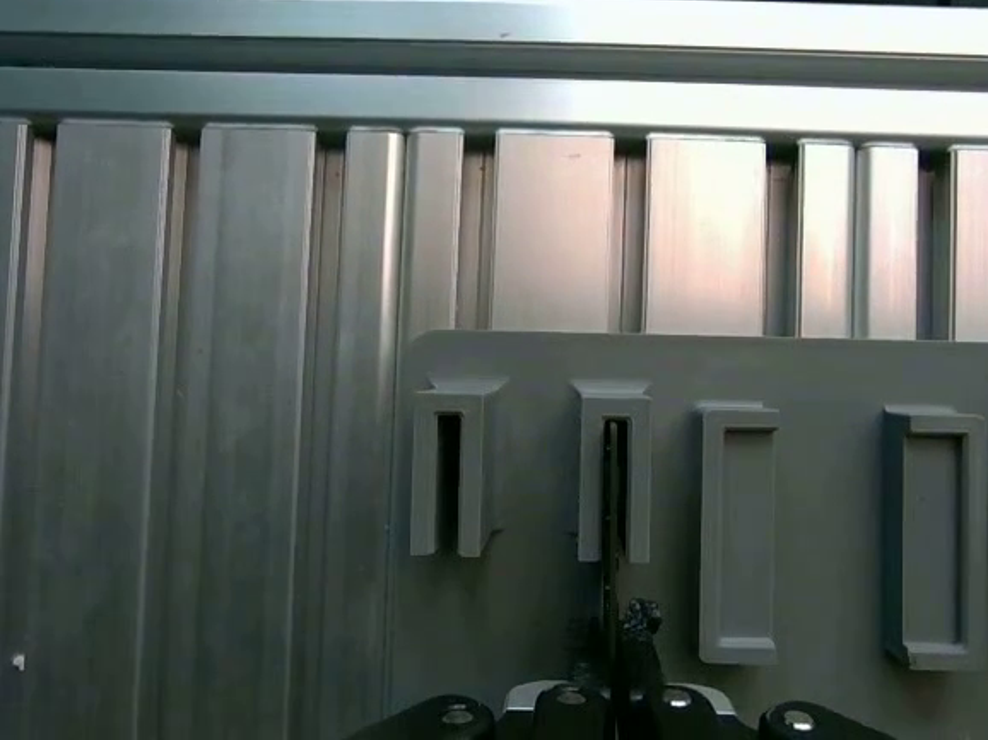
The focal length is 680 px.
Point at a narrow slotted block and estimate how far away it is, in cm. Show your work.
Location: (932, 457)
Endpoints: (935, 407), (935, 669)
Apparent size = 669 - 407 = 262 px
True size: about 6.0 cm
Distance = focal length * true size / apparent size = 680 * 6.0 / 262 = 15.6 cm
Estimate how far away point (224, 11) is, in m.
0.177
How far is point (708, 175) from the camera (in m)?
0.176
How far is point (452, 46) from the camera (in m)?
0.178
